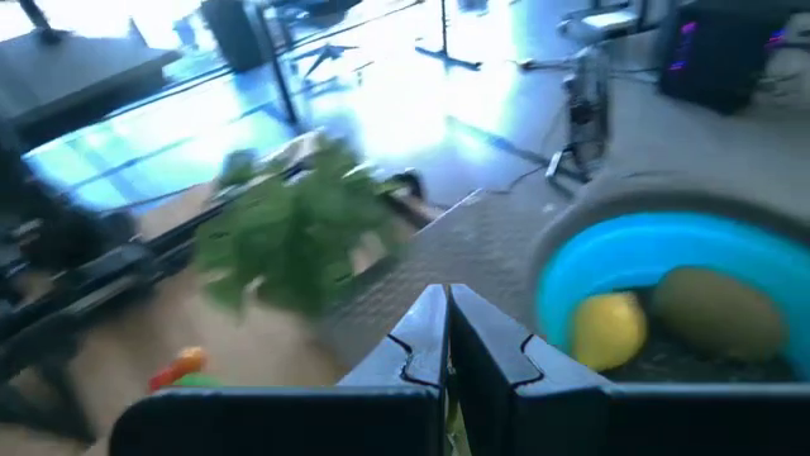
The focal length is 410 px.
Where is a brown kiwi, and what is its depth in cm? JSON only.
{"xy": [715, 310], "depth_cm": 24.6}
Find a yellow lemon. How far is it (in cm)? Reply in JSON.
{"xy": [608, 328], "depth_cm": 25.0}
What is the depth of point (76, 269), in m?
0.493
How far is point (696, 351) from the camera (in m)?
0.258
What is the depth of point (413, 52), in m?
3.332
